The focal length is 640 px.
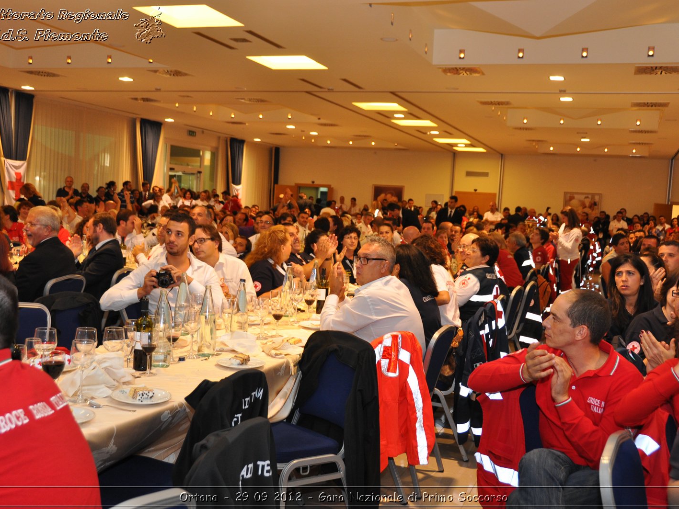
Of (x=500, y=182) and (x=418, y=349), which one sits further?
(x=500, y=182)

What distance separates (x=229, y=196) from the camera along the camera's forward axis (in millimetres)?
19571

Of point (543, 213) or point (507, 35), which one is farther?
point (543, 213)

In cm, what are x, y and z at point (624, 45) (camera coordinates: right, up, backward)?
(338, 248, -756)

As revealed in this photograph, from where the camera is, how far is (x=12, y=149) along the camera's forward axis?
14028mm

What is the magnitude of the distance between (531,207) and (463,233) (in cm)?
1281

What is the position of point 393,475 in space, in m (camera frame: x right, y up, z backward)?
(0.29, -1.18, -3.40)

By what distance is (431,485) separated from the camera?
3762mm

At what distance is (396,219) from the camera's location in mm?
13952

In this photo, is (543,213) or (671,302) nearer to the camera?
(671,302)

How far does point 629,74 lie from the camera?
27.5ft

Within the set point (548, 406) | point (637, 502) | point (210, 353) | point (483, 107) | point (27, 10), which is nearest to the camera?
point (637, 502)

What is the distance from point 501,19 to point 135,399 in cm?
635

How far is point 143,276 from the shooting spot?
13.9ft

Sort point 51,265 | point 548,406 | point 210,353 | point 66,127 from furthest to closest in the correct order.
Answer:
1. point 66,127
2. point 51,265
3. point 210,353
4. point 548,406

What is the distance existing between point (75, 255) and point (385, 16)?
169 inches

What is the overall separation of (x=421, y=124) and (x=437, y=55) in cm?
696

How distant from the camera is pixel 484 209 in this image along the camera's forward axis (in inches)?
927

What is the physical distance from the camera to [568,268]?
10614 millimetres

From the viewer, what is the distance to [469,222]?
11881 mm

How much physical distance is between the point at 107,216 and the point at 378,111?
8.93 meters

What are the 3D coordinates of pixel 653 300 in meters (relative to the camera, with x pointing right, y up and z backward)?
(2.22, -0.32, -4.50)

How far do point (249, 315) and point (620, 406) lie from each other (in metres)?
2.64
